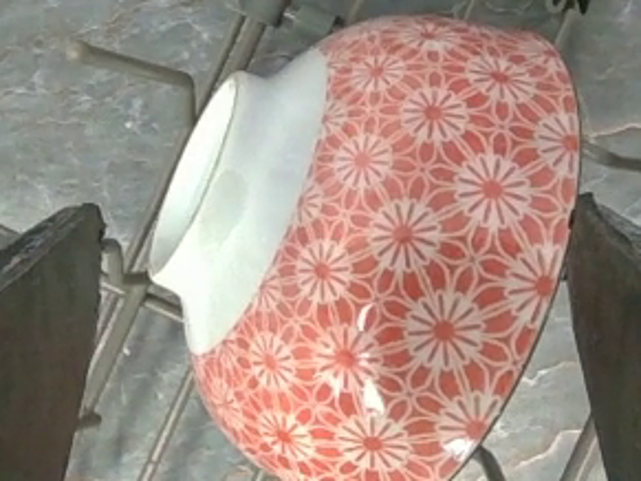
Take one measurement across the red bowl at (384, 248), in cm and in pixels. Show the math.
Actual size ≈ 9.5 cm
Opposite edges: (267, 470), (451, 21)
Apparent size = √((451 − 267)² + (470 − 21)²) = 485 px
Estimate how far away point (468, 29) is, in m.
0.186
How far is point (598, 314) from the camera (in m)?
0.131
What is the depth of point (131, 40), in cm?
29.8
